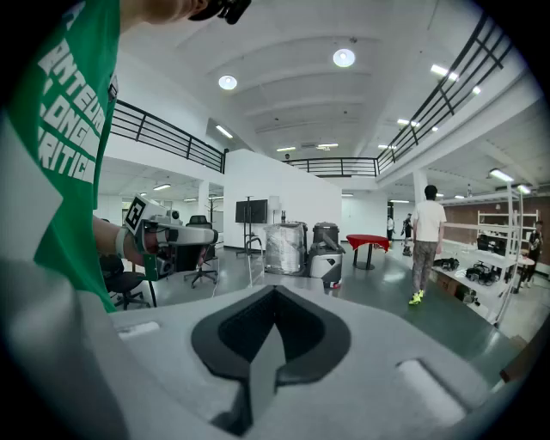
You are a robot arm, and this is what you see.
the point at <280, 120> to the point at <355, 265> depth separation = 2.41 metres
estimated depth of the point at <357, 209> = 5.30 metres
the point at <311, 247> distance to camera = 2.15 metres
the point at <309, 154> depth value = 7.37 metres
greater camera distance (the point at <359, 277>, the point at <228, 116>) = the point at <228, 116>
